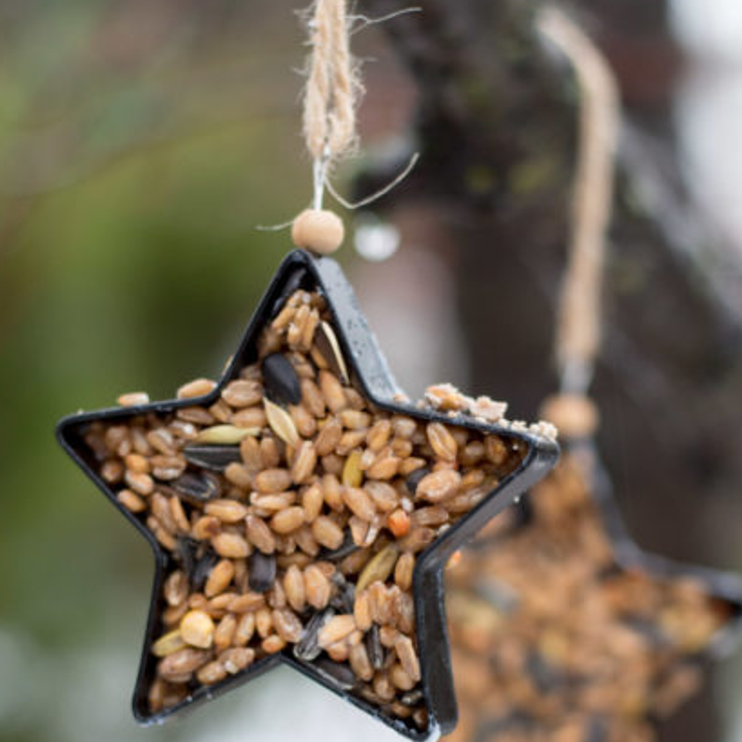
<question>Verify: width of the black metal star cookie cutter located at (427, 559) > 10 cm?</question>
<answer>Nope</answer>
<question>would the star-shaped bird feeder located at (305, 508) be more than 3.2 cm across</question>
<answer>Yep</answer>
<question>please estimate depth for the black metal star cookie cutter located at (427, 559)</question>
<answer>Depth: 24.5 cm.</answer>
<question>Can you estimate how wide the twine string located at (585, 204) actually is?</question>
<answer>It measures about 0.7 cm.</answer>
<question>Roughly how far is the black metal star cookie cutter located at (427, 559) from the star-shaped bird feeder located at (305, 508) in the actual scene?</question>
<answer>They're about 2.2 cm apart.</answer>
<question>When you look at this picture and think about how far things are from the camera, which would you say is nearer, the star-shaped bird feeder located at (305, 508) or the twine string located at (585, 204)?</question>
<answer>The star-shaped bird feeder, it seems.</answer>
